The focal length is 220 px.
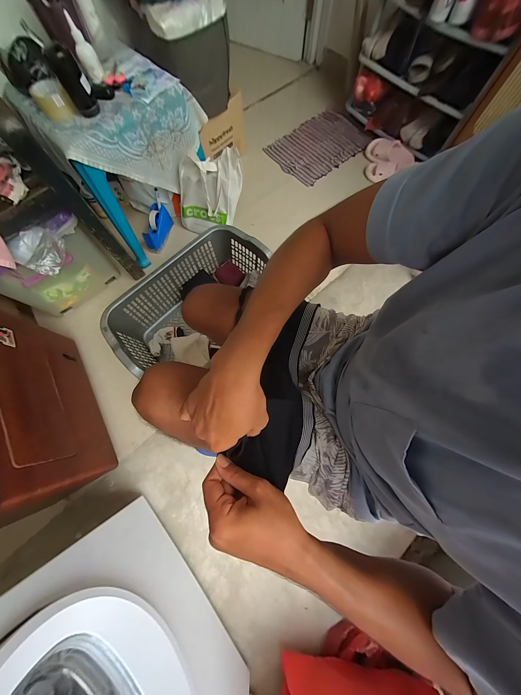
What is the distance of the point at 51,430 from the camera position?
60.0cm

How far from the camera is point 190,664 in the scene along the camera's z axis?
49.5 cm

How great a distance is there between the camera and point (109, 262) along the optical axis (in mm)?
943

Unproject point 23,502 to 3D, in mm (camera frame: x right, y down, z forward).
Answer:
(-502, 328, 474)

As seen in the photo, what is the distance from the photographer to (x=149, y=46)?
0.790m

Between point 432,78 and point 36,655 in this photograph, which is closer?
point 36,655

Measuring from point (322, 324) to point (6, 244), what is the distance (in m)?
0.901

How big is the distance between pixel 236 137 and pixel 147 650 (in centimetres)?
178.8

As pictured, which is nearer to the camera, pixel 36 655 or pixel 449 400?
pixel 449 400

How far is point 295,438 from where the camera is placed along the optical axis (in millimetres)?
324

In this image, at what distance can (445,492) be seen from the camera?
21.0 cm

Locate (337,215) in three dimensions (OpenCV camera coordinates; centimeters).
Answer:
(11.1, -18.8, 31.9)

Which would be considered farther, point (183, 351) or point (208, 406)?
point (183, 351)

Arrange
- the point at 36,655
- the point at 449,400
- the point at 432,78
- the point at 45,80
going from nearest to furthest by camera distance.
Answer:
the point at 449,400 → the point at 36,655 → the point at 45,80 → the point at 432,78

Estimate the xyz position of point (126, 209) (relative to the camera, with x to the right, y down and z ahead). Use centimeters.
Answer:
(-67.0, -68.7, 111.5)

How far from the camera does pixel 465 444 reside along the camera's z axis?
0.633ft

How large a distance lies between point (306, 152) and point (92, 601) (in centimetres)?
178.5

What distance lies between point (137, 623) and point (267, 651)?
49.8 centimetres

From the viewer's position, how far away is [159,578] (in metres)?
0.593

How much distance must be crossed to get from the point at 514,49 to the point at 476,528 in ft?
4.866

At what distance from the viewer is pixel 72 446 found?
63.3cm

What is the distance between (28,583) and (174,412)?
39.7 centimetres

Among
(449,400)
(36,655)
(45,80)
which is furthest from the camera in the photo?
(45,80)
